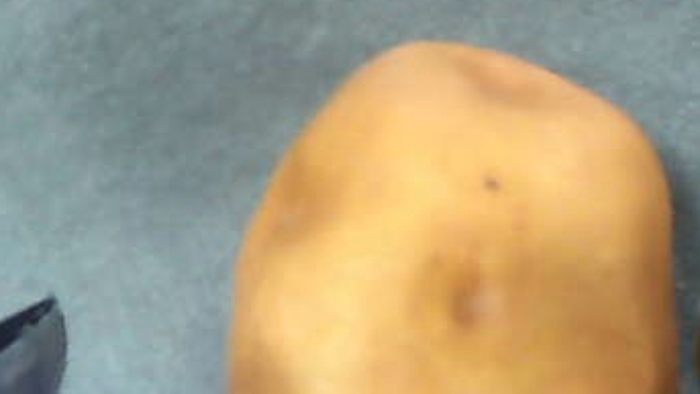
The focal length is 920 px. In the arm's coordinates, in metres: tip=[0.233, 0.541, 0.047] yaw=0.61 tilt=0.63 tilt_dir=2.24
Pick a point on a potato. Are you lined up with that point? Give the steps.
Potato: at (454, 335)
Spot straight below the gripper: (397, 323)
Gap right in the picture ≈ 0.008 m
Gap up in the picture ≈ -0.003 m
Picture right, in the arm's axes = (cos(yaw), sin(yaw)) = (cos(0.61), sin(0.61)) = (0.820, 0.573)
Picture up, in the arm's axes = (-sin(yaw), cos(yaw)) = (-0.573, 0.820)
Move = gap right × picture right + gap up × picture up = 0.008 × (0.820, 0.573) + (-0.003) × (-0.573, 0.820) = (0.008, 0.002) m
Target = tip + move = (0.233, 0.541) + (0.008, 0.002) = (0.241, 0.543) m
Length of the move = √(0.008² + 0.002²) = 0.008 m
Lined up (within 0.02 m)? 0.008 < 0.02, so yes
